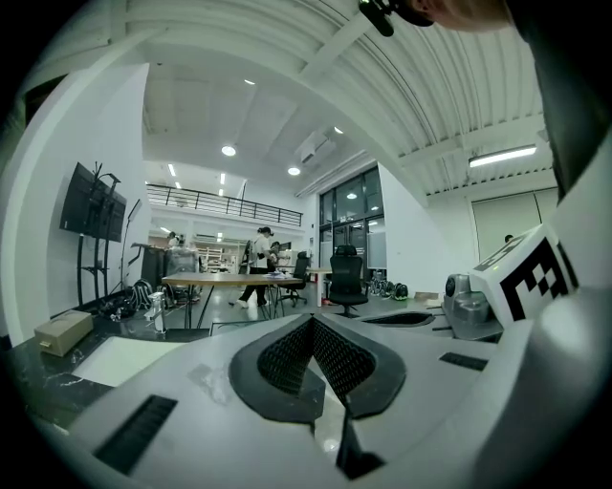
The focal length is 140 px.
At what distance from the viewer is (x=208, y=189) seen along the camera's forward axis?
6423 mm

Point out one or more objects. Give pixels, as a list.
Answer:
- tan box (62, 332)

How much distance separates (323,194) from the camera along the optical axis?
6.92m

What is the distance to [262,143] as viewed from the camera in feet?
15.87

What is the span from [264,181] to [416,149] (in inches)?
244.94

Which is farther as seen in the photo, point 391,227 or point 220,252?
point 220,252

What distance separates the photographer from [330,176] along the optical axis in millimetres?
5749

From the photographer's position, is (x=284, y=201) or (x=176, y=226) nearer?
(x=176, y=226)

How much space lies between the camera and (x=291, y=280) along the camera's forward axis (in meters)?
1.17

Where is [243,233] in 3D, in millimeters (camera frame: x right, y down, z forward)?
(-2947, -492, 6042)

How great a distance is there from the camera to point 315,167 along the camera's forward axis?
6147 mm

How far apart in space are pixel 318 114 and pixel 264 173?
5859 millimetres

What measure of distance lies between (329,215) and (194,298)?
5.82 metres

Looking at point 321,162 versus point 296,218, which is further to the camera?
point 296,218

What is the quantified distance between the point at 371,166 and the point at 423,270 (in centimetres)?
391.4

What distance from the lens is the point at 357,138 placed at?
147.7cm

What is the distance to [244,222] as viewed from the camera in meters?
5.66

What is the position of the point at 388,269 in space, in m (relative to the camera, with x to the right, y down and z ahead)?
(2.304, 0.743, 3.927)
